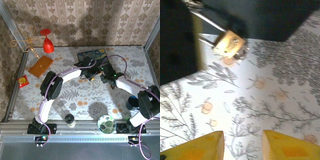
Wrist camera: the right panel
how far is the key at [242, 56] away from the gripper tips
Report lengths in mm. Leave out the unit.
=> 117
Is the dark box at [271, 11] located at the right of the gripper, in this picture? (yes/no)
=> Yes.
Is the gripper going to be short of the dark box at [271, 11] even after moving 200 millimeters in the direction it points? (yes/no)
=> No.
